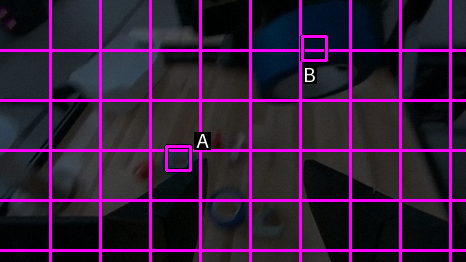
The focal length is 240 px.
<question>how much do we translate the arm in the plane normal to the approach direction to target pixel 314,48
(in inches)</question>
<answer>0.8 to the right, then 2.2 up</answer>
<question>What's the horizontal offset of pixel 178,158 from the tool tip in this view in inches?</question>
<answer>4.6 to the left</answer>
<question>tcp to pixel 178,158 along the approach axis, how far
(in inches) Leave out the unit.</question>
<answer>12.2</answer>
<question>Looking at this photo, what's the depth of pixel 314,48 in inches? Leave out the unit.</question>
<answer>3.6</answer>
